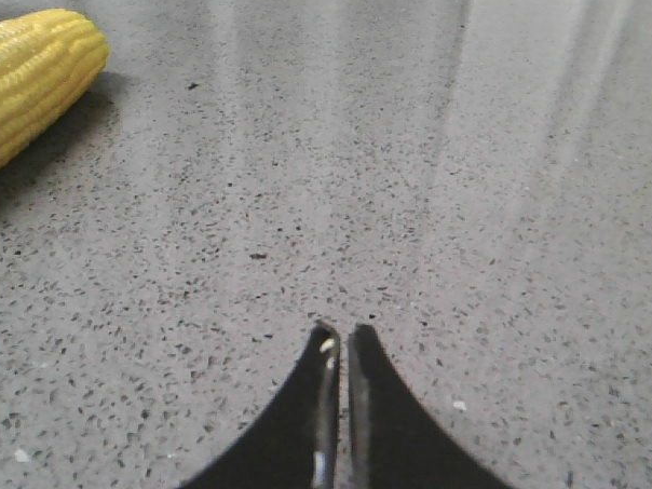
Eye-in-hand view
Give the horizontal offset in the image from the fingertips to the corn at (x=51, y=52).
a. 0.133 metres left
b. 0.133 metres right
a. 0.133 metres left
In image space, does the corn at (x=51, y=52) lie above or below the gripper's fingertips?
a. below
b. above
b. above
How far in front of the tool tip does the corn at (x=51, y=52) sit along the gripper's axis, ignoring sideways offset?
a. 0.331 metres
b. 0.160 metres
b. 0.160 metres
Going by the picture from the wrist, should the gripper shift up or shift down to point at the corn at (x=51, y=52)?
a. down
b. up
b. up
